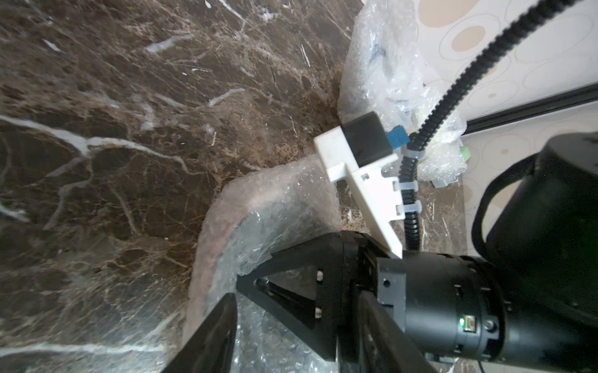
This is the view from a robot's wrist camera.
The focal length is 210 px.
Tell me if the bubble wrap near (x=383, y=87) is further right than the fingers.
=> yep
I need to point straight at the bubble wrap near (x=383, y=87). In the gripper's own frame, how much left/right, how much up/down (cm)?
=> right by 9.6 centimetres; up by 7.5 centimetres
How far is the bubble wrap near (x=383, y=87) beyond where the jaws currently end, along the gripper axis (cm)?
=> about 18.8 centimetres
